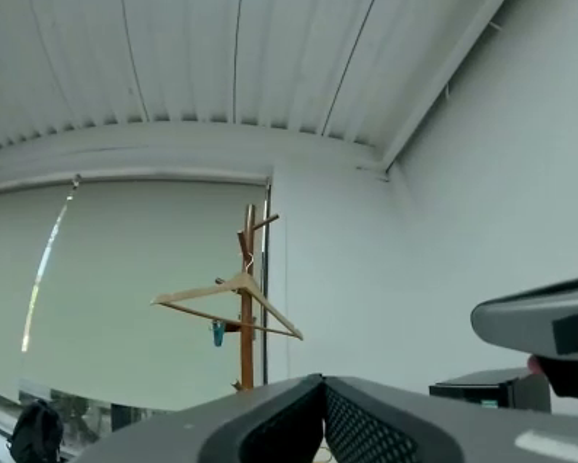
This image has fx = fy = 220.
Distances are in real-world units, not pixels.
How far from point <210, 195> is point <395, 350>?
approx. 1.67 m

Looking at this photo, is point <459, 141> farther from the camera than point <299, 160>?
no

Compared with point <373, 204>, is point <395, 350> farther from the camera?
no

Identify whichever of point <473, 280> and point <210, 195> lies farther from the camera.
point <210, 195>

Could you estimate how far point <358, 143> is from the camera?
approx. 1.83 m

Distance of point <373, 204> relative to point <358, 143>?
approx. 0.61 m

